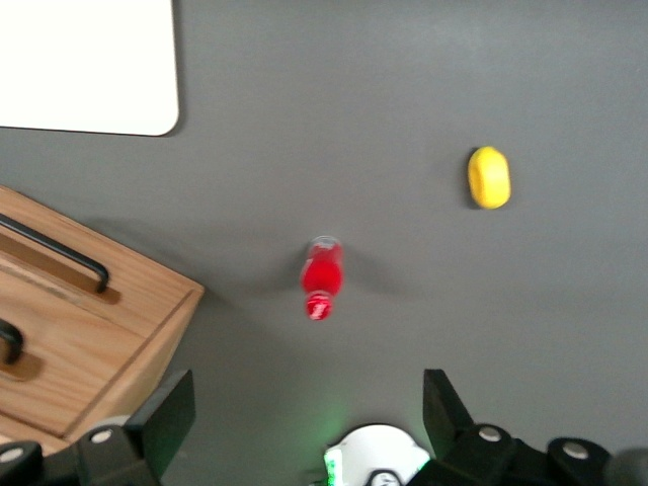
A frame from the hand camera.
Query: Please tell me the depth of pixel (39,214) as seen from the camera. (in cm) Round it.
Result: 55 centimeters
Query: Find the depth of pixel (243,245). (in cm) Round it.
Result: 59 centimeters
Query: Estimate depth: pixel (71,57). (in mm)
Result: 505 millimeters
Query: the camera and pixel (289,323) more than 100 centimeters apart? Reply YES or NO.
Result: NO
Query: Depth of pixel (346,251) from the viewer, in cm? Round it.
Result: 59 centimeters
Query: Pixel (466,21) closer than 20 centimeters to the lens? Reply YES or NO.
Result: NO
